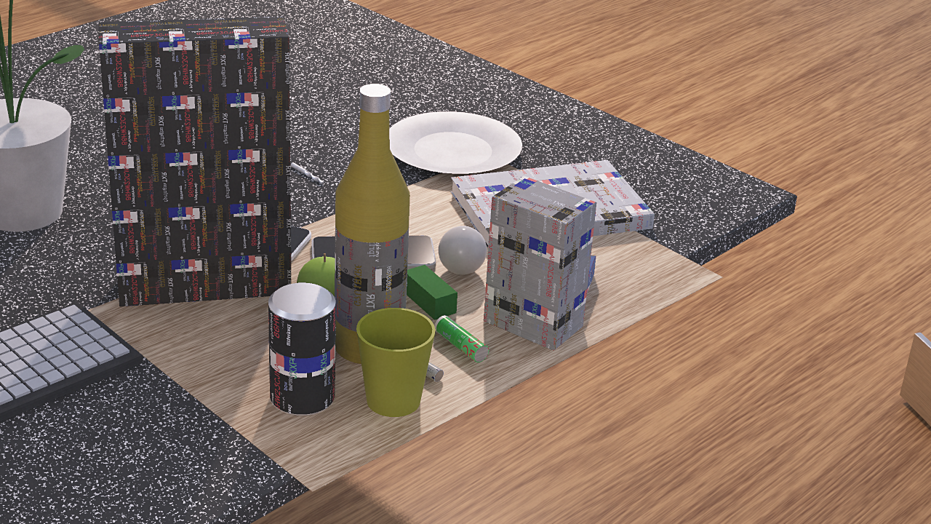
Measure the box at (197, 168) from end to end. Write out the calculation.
True size ≈ 32.0 cm
Opposite edges: (193, 19), (202, 300)
Size in pixels = sqrt((202 - 193)^2 + (300 - 19)^2) = 281 px
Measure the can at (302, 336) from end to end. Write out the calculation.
True size ≈ 13.4 cm
Opposite edges: (302, 283), (302, 415)
Size in pixels = 415 - 283 = 132 px
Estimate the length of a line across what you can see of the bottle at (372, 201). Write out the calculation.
True size ≈ 24.1 cm
Opposite edges: (371, 312), (374, 84)
Size in pixels = sqrt((374 - 371)^2 + (312 - 84)^2) = 228 px
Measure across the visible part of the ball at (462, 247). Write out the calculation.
True size ≈ 5.5 cm
Opposite edges: (454, 273), (470, 227)
Size in pixels = sqrt((470 - 454)^2 + (273 - 227)^2) = 49 px
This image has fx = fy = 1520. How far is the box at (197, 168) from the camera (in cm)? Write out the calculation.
Depth = focal length * true size / size in pixels = 1520 * 32.0 / 281 = 173.1 cm
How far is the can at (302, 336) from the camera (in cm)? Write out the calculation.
Depth = focal length * true size / size in pixels = 1520 * 13.4 / 132 = 154.3 cm
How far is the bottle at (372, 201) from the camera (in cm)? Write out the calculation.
Depth = focal length * true size / size in pixels = 1520 * 24.1 / 228 = 160.7 cm
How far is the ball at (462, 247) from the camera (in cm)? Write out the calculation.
Depth = focal length * true size / size in pixels = 1520 * 5.5 / 49 = 170.6 cm
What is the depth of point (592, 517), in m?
2.34
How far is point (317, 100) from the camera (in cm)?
216.8
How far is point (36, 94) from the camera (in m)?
2.14
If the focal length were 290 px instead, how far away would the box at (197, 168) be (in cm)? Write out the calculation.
Depth = focal length * true size / size in pixels = 290 * 32.0 / 281 = 33.0 cm
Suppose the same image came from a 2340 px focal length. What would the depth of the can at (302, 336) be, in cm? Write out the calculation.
Depth = focal length * true size / size in pixels = 2340 * 13.4 / 132 = 237.5 cm
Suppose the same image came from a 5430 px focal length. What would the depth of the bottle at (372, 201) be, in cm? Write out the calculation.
Depth = focal length * true size / size in pixels = 5430 * 24.1 / 228 = 574.0 cm
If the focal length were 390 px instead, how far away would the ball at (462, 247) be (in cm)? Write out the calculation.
Depth = focal length * true size / size in pixels = 390 * 5.5 / 49 = 43.8 cm
